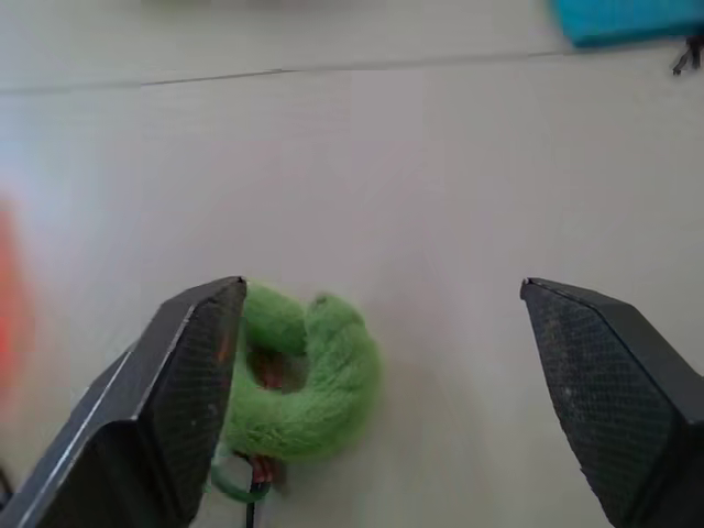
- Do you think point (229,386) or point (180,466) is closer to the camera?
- Point (180,466)
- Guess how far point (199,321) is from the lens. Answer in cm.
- 7.4 centimeters
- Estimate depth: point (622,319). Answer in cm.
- 7.1 centimeters
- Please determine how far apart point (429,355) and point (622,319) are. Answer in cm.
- 8.2 centimeters
